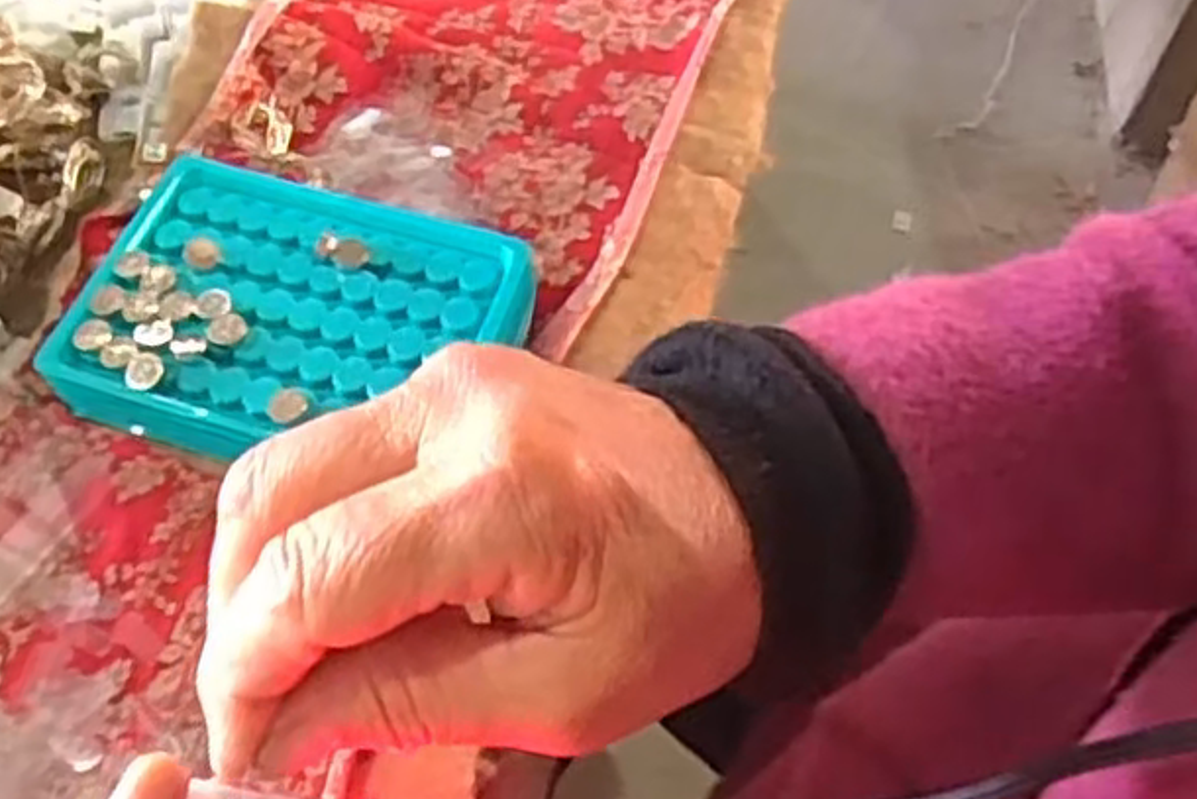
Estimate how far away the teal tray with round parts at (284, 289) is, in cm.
39.8
